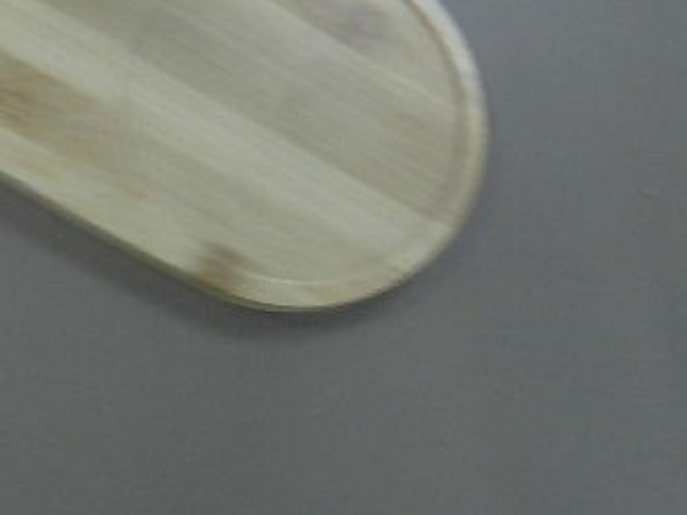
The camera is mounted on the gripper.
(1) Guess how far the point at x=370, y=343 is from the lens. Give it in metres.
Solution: 0.311 m
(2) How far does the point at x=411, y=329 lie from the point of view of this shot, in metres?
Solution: 0.317 m
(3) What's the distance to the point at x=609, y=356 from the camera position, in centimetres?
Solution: 33.8 cm
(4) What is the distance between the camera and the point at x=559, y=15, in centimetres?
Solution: 36.8 cm
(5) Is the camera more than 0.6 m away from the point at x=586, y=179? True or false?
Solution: false
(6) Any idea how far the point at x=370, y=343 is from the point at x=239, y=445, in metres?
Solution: 0.054 m
